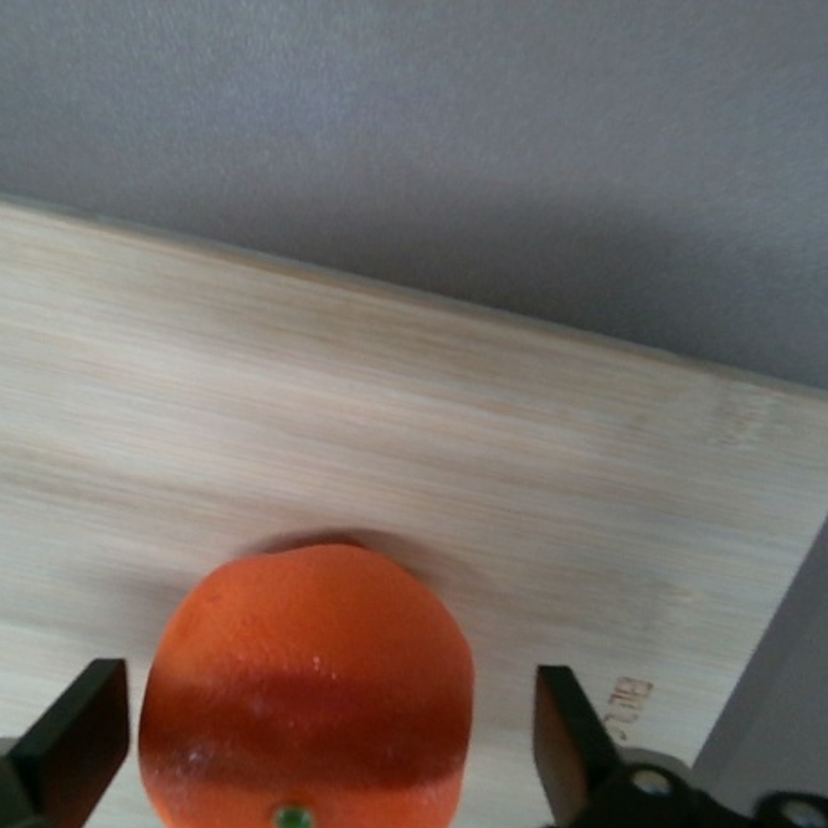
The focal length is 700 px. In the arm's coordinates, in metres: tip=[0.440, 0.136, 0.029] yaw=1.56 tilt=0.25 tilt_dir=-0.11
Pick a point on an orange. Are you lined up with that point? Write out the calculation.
Orange: pixel (305, 724)
Going straight down, the gripper lands at: (332, 703)
Error right in the picture ≈ -0.001 m
Error up in the picture ≈ 0.021 m (measured parallel to the ground, though from here the point appears below the landing spot)
Picture right, in the arm's axes = (cos(yaw), sin(yaw)) = (cos(1.56), sin(1.56)) = (0.011, 1.000)
Picture up, in the arm's axes = (-sin(yaw), cos(yaw)) = (-1.000, 0.011)
Move = error right × picture right + error up × picture up = -0.001 × (0.011, 1.000) + 0.021 × (-1.000, 0.011) = (-0.021, -0.001) m
New position = tip + move = (0.440, 0.136) + (-0.021, -0.001) = (0.419, 0.135) m
Length of the move = √((-0.021)² + (-0.001)²) = 0.021 m
Lined up (within 0.02 m)? 0.021 ≥ 0.02, so no
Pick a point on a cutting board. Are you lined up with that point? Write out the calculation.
Cutting board: pixel (60, 414)
Going straight down, the gripper lands at: (332, 703)
Error right in the picture ≈ -0.063 m
Error up in the picture ≈ 0.065 m
Picture right, in the arm's axes = (cos(yaw), sin(yaw)) = (cos(1.56), sin(1.56)) = (0.011, 1.000)
Picture up, in the arm's axes = (-sin(yaw), cos(yaw)) = (-1.000, 0.011)
Move = error right × picture right + error up × picture up = -0.063 × (0.011, 1.000) + 0.065 × (-1.000, 0.011) = (-0.066, -0.062) m
New position = tip + move = (0.440, 0.136) + (-0.066, -0.062) = (0.374, 0.074) m
Length of the move = √((-0.066)² + (-0.062)²) = 0.091 m
Lined up (within 0.02 m)? 0.091 ≥ 0.02, so no
